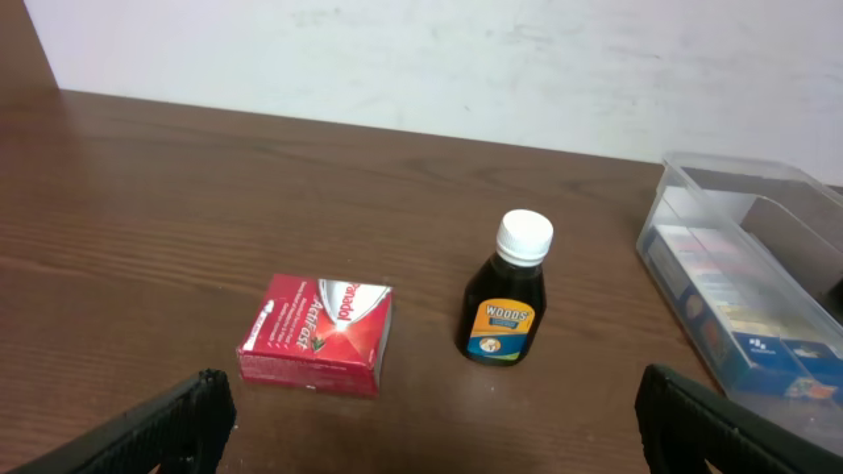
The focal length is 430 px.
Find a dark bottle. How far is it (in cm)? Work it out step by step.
Pixel: (507, 290)
Endpoints: (470, 280), (545, 294)
Apparent size = √((545 - 470)² + (294 - 280)²) = 76 px
True size ≈ 4.7 cm
Depth = focal length · true size / apparent size = 430 · 4.7 / 76 = 26.6 cm
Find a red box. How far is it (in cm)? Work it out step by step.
Pixel: (319, 333)
Endpoints: (252, 324), (386, 342)
Apparent size = √((386 - 252)² + (342 - 324)²) = 135 px
True size ≈ 8.4 cm
Depth = focal length · true size / apparent size = 430 · 8.4 / 135 = 26.8 cm
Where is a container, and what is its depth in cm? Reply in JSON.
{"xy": [685, 178], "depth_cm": 34.8}
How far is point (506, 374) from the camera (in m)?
0.296
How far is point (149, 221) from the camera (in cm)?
39.0
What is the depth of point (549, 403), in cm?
28.1
